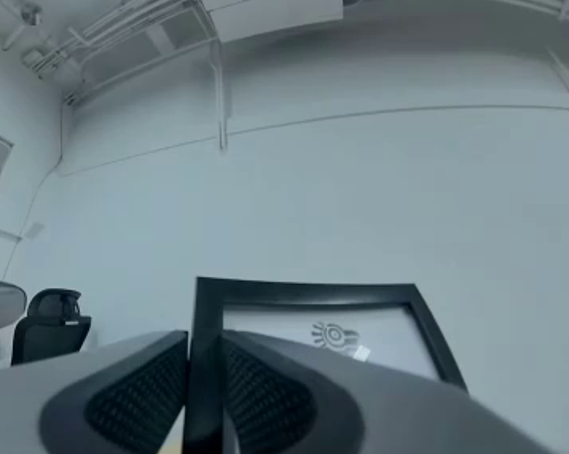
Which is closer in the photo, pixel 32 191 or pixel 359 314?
pixel 359 314

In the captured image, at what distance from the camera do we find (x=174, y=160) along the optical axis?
1217 millimetres

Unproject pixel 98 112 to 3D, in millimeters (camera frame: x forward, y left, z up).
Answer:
(1520, 1547, 1019)

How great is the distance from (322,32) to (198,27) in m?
0.929

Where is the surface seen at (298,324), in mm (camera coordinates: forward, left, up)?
(127, -9, -51)

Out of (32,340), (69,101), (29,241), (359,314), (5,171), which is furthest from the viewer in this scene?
(69,101)

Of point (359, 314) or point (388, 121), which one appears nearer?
point (359, 314)

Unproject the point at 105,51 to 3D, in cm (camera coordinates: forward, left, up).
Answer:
(127.6, 131.5, 143.1)

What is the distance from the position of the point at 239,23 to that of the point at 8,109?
73.57 inches

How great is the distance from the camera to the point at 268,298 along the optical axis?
0.425ft

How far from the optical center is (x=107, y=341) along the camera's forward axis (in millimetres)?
935

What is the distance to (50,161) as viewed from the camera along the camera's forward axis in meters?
1.336

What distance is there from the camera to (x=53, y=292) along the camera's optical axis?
677mm

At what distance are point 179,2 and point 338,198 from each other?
61.42 inches

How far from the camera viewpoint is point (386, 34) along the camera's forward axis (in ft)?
4.297

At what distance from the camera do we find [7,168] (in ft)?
3.209

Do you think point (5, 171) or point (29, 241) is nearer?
point (5, 171)

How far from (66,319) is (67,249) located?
2.290 ft

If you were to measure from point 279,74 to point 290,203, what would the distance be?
84.5 centimetres

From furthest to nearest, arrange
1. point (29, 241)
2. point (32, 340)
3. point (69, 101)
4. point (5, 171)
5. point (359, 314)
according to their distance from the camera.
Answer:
point (69, 101) → point (29, 241) → point (5, 171) → point (32, 340) → point (359, 314)

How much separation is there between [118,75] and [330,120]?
171.5 cm

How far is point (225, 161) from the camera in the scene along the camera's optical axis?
3.823 ft

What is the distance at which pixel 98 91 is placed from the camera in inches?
59.25
